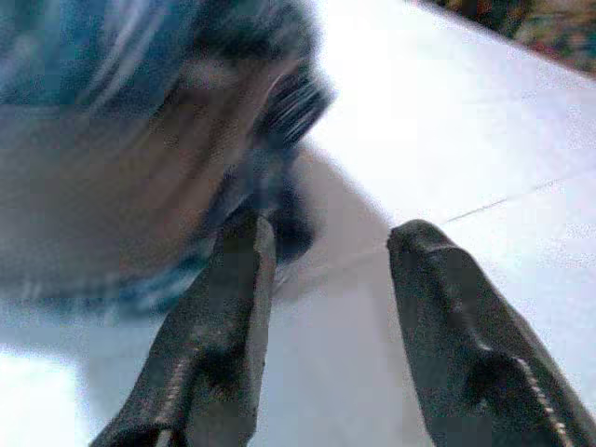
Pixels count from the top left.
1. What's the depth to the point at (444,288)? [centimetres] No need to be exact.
7 centimetres
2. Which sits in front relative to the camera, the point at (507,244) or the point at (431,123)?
the point at (507,244)
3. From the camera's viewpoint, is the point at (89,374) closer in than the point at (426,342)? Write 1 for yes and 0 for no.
0
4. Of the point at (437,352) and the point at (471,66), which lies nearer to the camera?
the point at (437,352)
